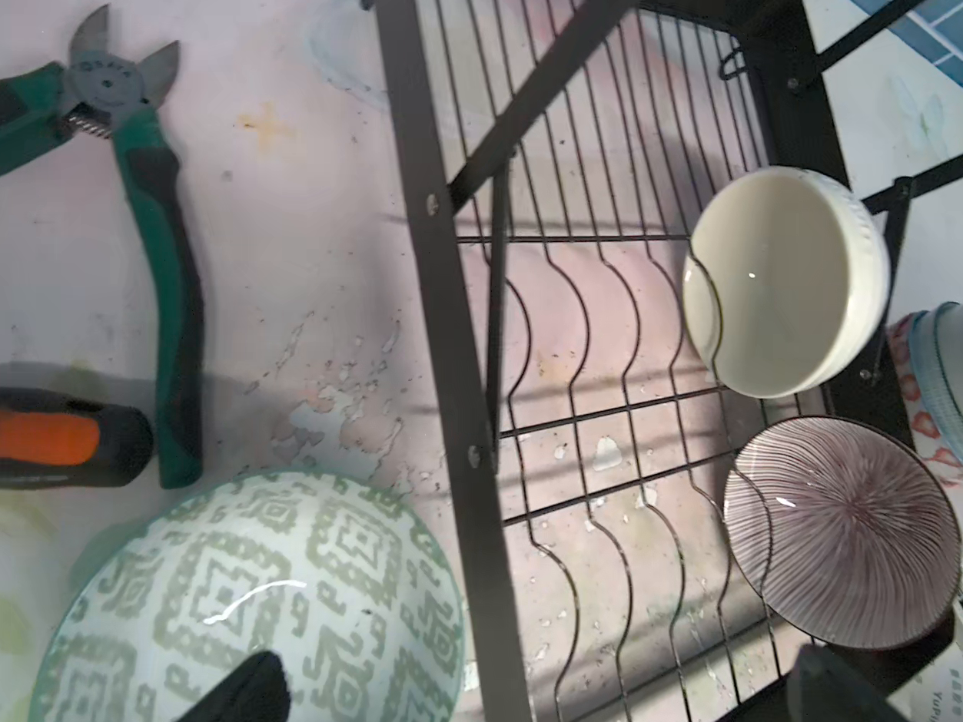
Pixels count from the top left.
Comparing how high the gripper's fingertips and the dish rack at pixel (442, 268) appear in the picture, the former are lower.
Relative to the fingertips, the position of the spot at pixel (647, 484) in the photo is higher.
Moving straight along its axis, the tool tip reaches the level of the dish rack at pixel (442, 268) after 14.0 centimetres.
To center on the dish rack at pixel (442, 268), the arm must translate left.
